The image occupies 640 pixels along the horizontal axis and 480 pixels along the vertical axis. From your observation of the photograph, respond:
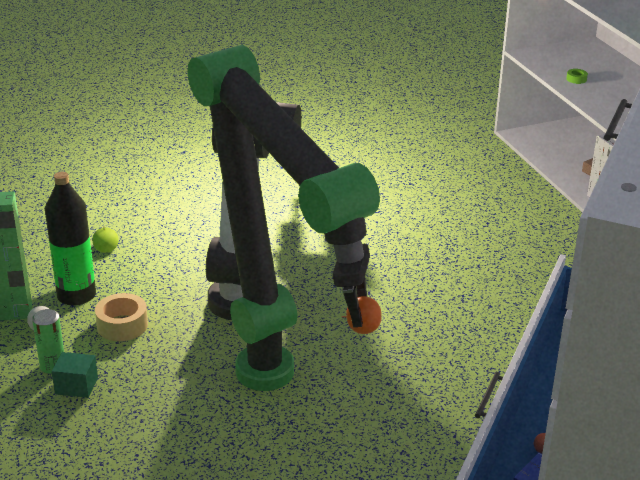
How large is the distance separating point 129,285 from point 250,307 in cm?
50.0

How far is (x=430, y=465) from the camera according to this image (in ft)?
7.033

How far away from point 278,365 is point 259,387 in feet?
0.198

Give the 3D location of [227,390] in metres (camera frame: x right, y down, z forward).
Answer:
(-0.188, 0.306, 2.318)

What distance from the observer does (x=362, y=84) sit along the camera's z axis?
11.606 ft

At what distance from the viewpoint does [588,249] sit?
1.417 metres

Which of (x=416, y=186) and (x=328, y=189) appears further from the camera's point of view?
(x=416, y=186)

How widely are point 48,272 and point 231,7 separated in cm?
169.6

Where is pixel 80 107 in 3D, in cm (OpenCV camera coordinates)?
(-71.1, -39.4, 338.3)

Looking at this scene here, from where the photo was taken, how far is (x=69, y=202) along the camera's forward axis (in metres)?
2.430

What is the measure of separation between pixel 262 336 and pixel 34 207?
94.3cm

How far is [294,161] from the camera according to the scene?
1.909 meters

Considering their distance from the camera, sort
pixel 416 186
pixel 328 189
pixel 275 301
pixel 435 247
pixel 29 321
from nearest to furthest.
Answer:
pixel 328 189 < pixel 275 301 < pixel 29 321 < pixel 435 247 < pixel 416 186

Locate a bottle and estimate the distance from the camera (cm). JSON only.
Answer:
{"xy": [69, 243], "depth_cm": 246.6}

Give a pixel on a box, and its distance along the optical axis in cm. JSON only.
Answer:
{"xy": [75, 374], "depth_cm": 226.3}

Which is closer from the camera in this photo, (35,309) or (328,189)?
(328,189)

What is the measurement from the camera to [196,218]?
112.96 inches

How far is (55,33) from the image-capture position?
384.7 cm

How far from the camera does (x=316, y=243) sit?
277.9 centimetres
